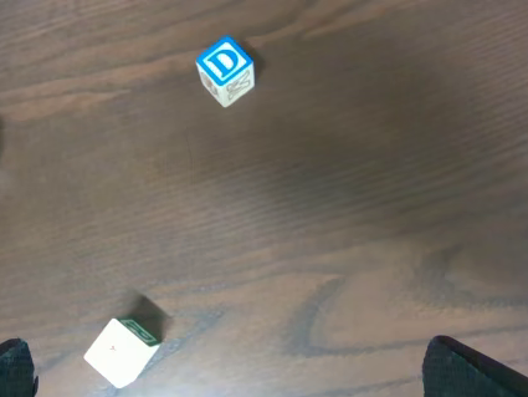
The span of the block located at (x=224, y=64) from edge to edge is 3.4 centimetres.
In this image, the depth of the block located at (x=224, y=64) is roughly 27.6 centimetres.
